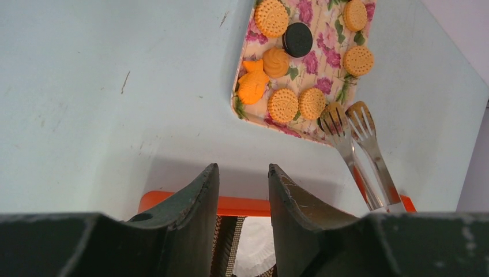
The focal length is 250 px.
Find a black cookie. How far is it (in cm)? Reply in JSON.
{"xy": [297, 36], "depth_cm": 33.9}
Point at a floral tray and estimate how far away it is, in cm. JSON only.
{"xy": [316, 70], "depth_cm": 37.8}
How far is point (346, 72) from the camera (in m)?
0.41
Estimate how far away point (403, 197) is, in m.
0.53
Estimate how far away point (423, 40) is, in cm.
51.4
